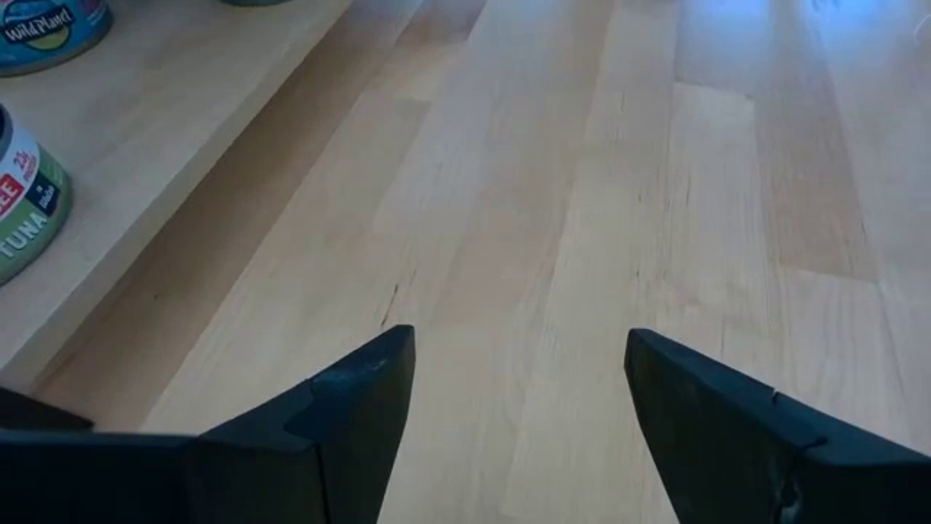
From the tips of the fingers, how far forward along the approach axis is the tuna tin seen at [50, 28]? 6.2 inches
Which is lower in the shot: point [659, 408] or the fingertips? point [659, 408]
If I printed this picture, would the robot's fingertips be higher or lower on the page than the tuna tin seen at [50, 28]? lower
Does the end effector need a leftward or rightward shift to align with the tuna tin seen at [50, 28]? left
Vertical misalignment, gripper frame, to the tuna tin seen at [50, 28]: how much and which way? 3.5 inches up
